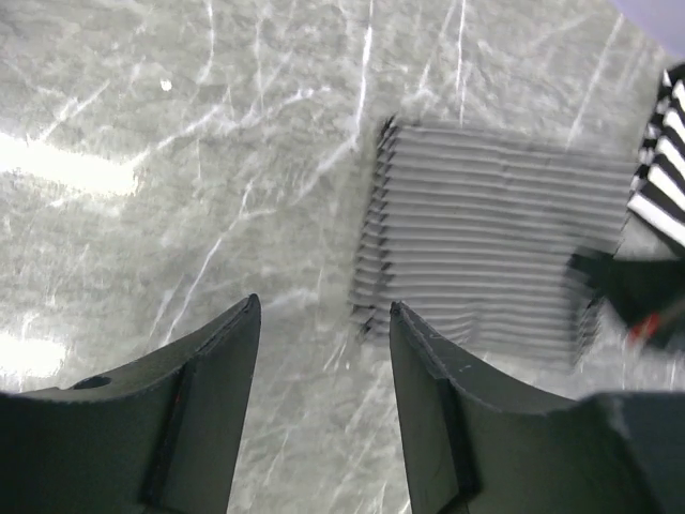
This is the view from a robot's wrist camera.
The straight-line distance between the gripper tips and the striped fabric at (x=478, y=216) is 307 millimetres.
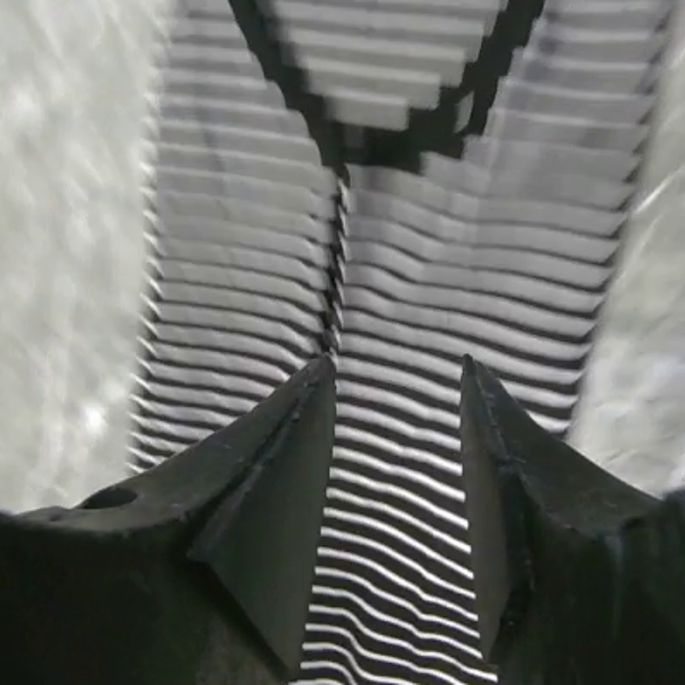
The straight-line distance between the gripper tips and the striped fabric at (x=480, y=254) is 113 millimetres.
